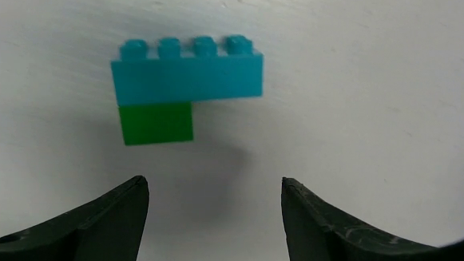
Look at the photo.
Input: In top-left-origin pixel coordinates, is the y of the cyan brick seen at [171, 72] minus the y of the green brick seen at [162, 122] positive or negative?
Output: negative
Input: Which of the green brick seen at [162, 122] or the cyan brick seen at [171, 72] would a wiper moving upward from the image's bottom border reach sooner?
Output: the green brick
